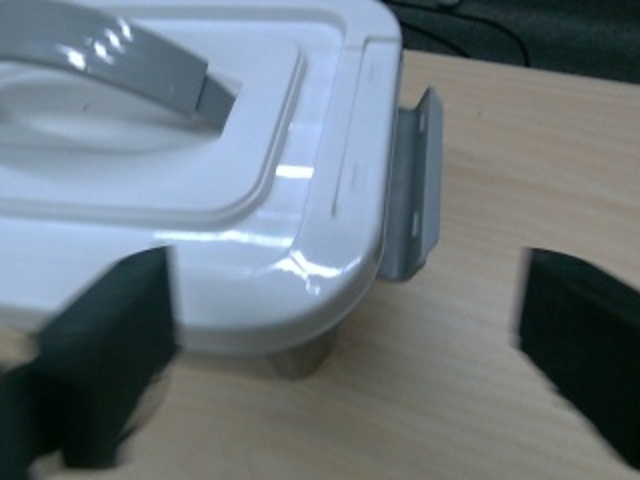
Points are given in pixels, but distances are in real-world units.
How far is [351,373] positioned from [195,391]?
8.5 cm

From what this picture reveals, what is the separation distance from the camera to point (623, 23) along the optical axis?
136.7 centimetres

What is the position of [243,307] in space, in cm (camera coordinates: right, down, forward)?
(-2.5, 2.2, 14.3)

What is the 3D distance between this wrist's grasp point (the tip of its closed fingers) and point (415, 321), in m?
0.148

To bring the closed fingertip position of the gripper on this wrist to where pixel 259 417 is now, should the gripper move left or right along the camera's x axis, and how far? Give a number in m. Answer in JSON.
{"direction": "left", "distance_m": 0.038}

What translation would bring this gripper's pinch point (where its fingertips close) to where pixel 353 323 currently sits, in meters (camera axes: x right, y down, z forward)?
(0.013, 0.041, 0.137)

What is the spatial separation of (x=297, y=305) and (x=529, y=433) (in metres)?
0.149

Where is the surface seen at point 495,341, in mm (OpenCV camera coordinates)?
(95, 55, 238)

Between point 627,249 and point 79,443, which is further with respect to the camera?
point 627,249

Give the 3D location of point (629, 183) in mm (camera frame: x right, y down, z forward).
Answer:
(202, -37, 287)

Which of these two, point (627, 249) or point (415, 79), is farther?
point (415, 79)

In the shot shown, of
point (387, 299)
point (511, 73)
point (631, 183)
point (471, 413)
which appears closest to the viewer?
point (471, 413)

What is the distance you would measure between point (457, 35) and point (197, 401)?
4.870 feet

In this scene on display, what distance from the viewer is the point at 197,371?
24.1cm

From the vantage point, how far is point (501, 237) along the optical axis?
27.2 centimetres

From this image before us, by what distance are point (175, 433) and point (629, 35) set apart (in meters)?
1.667

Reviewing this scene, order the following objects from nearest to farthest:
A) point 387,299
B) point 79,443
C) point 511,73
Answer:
point 79,443, point 387,299, point 511,73

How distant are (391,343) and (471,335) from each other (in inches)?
1.73

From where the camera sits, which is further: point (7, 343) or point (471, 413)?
point (7, 343)

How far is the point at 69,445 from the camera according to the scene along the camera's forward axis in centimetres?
6.0

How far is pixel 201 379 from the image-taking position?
238 millimetres

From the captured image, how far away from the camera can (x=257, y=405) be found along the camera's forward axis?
22.9 cm

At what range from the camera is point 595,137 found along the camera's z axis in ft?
1.016

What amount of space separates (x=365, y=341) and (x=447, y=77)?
235mm

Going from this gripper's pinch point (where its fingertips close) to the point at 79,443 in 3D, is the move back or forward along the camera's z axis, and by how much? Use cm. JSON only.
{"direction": "back", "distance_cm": 5.2}

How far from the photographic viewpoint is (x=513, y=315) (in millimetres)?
244

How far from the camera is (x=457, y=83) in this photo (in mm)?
352
